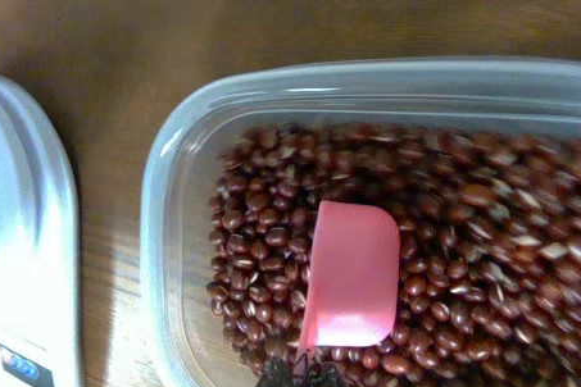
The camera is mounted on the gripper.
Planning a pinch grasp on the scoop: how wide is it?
around 2.5 cm

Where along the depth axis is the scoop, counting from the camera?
around 11.6 cm

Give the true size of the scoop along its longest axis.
around 4.1 cm

